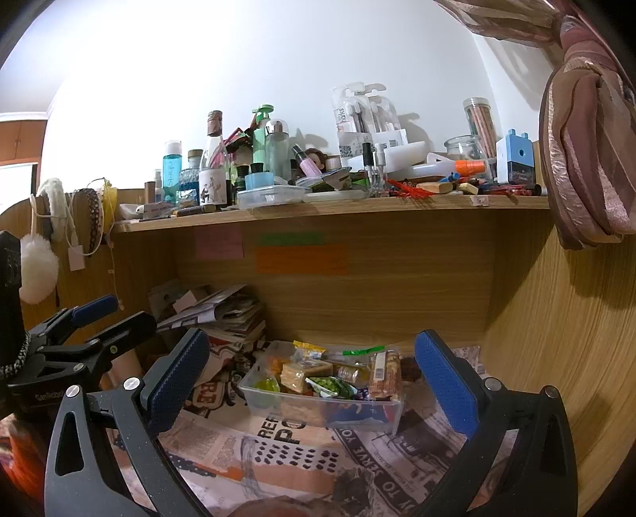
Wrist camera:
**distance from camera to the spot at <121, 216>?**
~38.8 cm

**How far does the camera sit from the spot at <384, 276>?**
~48.1 cm

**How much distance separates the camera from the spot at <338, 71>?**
~41.7 cm

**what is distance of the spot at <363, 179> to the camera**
~26.0 cm

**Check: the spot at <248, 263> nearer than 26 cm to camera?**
No

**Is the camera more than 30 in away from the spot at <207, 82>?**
No

